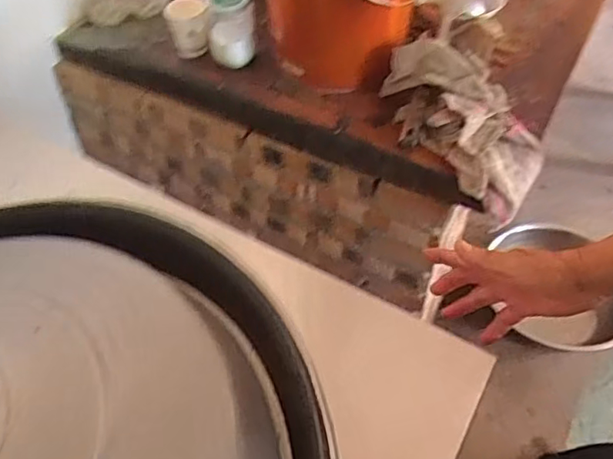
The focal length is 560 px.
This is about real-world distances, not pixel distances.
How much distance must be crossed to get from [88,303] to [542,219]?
1294 mm

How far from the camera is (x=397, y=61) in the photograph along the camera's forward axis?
0.841 m

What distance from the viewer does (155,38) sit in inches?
39.81

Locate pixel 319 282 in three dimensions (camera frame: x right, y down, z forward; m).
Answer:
(0.013, 0.054, 0.596)

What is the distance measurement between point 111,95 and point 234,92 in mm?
301

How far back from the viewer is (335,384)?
1.899ft

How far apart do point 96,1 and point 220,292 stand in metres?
0.760

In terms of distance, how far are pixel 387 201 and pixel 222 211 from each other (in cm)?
37.1

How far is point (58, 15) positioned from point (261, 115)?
51.4 centimetres

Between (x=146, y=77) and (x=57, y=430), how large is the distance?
71.6 cm

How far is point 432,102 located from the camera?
0.837 metres

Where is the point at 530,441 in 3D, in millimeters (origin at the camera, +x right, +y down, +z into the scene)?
(427, 406, 1176)

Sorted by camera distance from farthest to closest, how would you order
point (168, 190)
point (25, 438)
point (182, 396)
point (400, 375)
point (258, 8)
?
point (168, 190)
point (258, 8)
point (400, 375)
point (182, 396)
point (25, 438)

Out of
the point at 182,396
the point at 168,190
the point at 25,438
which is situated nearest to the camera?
the point at 25,438

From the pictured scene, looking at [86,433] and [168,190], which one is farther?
[168,190]

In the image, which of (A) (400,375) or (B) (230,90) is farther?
(B) (230,90)

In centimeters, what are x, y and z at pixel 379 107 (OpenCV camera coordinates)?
(11.1, -19.0, 87.4)

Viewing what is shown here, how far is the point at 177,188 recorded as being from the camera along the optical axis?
45.05 inches

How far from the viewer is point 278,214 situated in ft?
3.460

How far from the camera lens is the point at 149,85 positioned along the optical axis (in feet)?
3.230

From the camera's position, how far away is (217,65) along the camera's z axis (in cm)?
93.8

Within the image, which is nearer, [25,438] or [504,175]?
[25,438]

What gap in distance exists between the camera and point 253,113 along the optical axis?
0.910m
